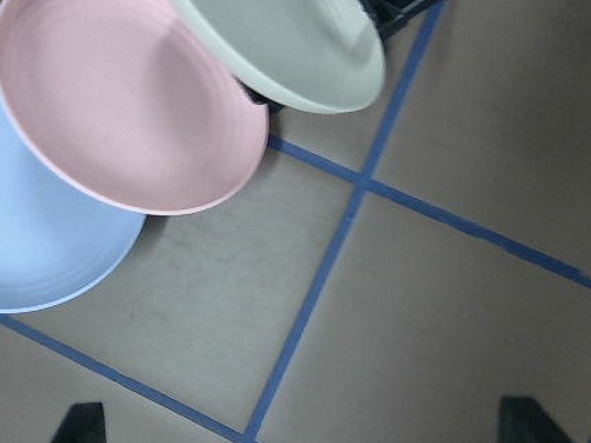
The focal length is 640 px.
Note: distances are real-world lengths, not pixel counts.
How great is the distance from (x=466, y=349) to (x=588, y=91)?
21.8 cm

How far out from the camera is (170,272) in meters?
0.53

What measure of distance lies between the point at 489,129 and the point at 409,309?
0.15 m

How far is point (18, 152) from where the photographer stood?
0.48m

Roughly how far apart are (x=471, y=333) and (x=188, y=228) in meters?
0.24

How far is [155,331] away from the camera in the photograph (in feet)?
1.76

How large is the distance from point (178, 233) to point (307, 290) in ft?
0.38

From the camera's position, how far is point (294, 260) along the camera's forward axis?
52.1 cm

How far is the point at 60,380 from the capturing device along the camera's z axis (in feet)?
1.79

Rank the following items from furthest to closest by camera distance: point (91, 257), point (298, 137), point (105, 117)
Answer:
1. point (298, 137)
2. point (91, 257)
3. point (105, 117)

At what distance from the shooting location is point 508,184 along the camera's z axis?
0.50m

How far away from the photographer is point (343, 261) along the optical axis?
0.52 meters

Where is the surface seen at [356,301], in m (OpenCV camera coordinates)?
(0.049, 0.064, 0.522)

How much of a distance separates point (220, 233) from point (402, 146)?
16.1 centimetres

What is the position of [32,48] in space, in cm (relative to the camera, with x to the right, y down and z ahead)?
(-17.6, -11.5, 41.2)

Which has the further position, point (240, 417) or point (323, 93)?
point (240, 417)

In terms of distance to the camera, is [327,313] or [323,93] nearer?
[323,93]

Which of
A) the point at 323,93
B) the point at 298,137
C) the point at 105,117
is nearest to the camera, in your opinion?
the point at 323,93

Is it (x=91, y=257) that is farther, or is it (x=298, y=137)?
(x=298, y=137)

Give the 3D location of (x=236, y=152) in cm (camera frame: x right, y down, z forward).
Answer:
(-4.3, -5.1, 46.7)

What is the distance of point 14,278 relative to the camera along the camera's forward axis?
1.547 feet

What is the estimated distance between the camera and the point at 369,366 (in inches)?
20.76

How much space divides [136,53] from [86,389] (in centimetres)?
28.8
